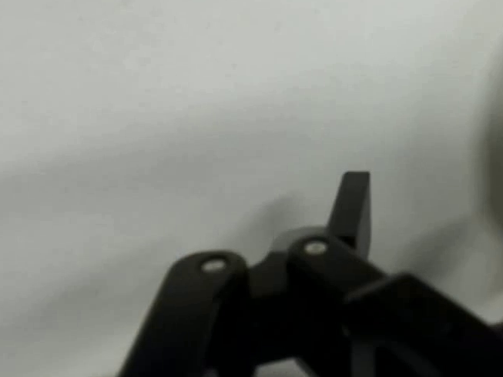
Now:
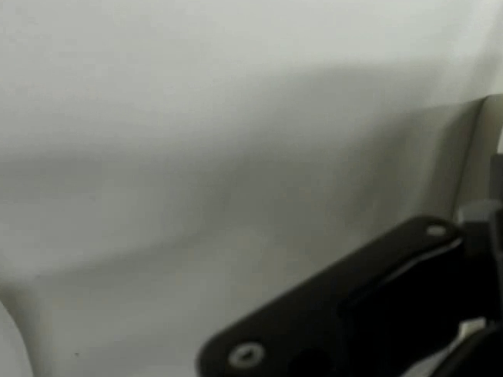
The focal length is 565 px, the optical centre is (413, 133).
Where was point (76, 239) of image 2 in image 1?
hidden
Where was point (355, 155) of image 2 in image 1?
out of view
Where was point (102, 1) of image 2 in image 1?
[370, 164]
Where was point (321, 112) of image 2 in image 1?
out of view
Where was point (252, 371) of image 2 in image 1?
on the gripper
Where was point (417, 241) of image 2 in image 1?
on the gripper
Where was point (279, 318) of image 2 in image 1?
on the gripper
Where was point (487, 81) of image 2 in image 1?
out of view
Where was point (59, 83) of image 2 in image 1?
hidden
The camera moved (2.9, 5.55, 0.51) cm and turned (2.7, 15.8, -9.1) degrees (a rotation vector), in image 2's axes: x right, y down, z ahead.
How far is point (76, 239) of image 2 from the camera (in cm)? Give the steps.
Same point in image 1: hidden, so can't triangulate
Estimated depth ≈ 20.8 cm
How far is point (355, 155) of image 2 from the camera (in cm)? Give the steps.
Same point in image 1: out of view, so can't triangulate
Estimated depth ≈ 29.4 cm
